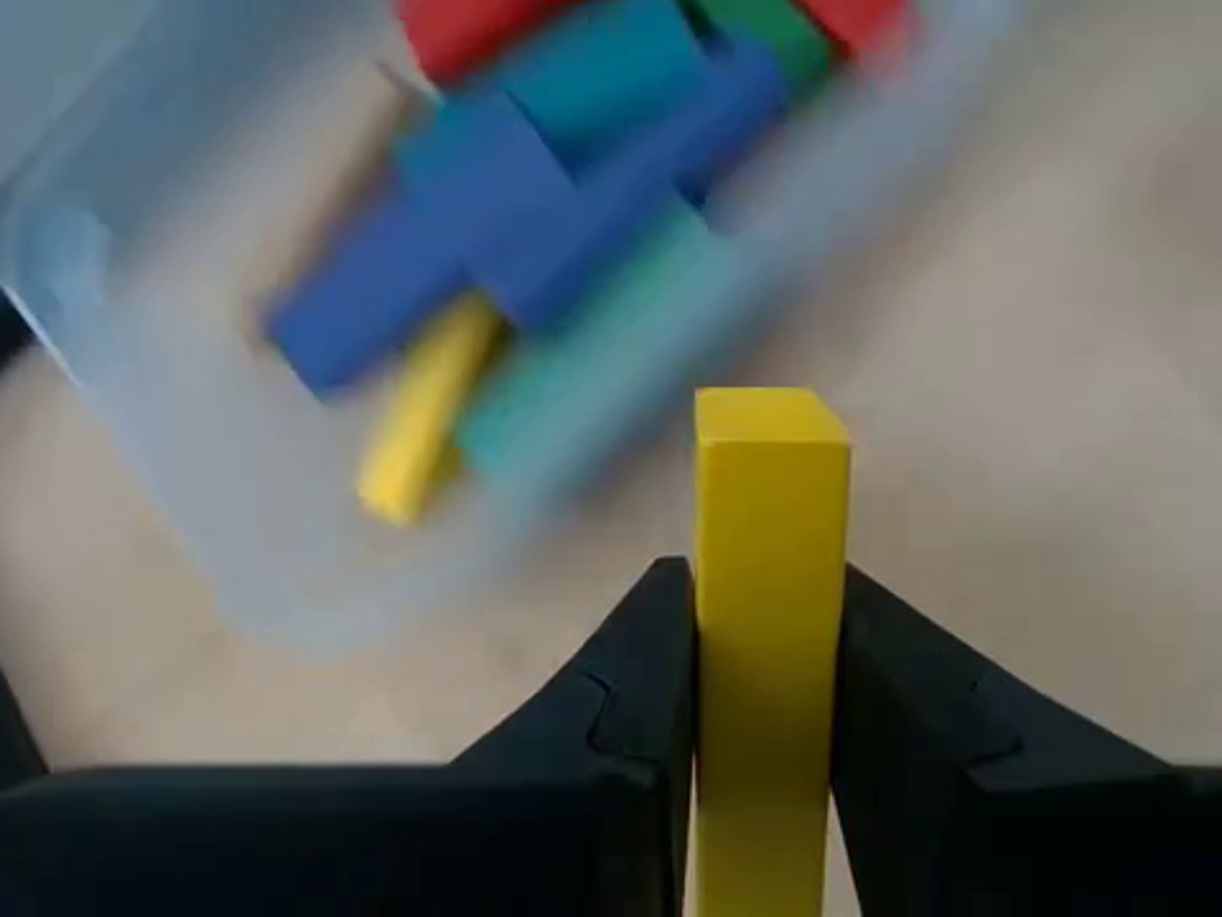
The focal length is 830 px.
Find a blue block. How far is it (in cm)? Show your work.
Location: (390, 276)
Endpoints: (291, 361), (536, 135)
Size in the image = √((536 − 291)² + (361 − 135)²) = 333 px
Actual size ≈ 7.5 cm
Distance = focal length × actual size / size in the image = 830 × 7.5 / 333 = 18.7 cm
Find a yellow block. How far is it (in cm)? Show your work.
Location: (446, 360)
Endpoints: (396, 392), (457, 418)
Size in the image = √((457 − 396)² + (418 − 392)²) = 66 px
Actual size ≈ 1.5 cm
Distance = focal length × actual size / size in the image = 830 × 1.5 / 66 = 18.9 cm
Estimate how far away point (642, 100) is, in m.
0.170
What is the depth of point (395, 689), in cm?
21.4
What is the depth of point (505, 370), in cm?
18.4
